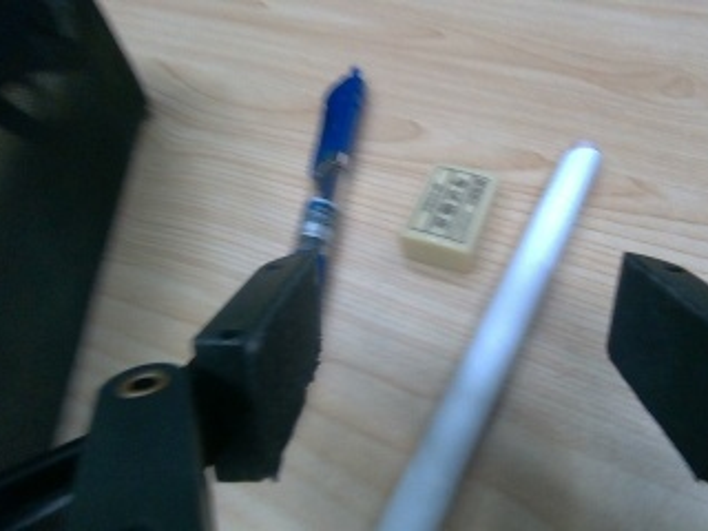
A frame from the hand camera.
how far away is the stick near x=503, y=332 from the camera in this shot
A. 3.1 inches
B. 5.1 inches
B. 5.1 inches

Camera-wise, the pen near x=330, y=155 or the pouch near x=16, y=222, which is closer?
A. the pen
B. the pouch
B. the pouch

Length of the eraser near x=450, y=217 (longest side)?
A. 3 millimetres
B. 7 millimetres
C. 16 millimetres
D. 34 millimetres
D. 34 millimetres

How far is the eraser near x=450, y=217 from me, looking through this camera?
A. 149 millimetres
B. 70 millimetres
A. 149 millimetres

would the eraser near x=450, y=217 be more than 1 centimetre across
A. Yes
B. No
A. Yes

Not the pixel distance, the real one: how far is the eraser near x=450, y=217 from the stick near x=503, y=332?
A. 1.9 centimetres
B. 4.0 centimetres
B. 4.0 centimetres

